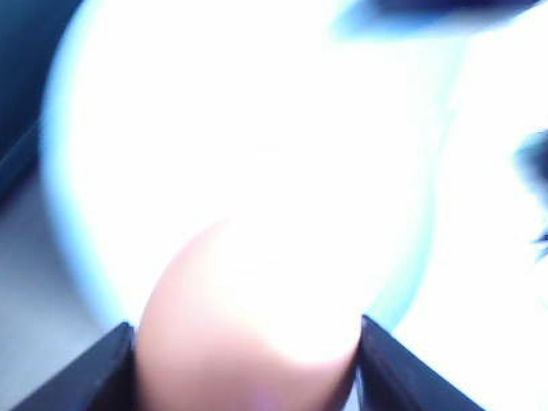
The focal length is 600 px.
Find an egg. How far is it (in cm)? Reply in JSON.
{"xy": [246, 343], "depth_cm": 10.2}
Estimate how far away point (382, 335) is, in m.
0.115
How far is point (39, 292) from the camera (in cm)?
28.4
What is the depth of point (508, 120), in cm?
47.5
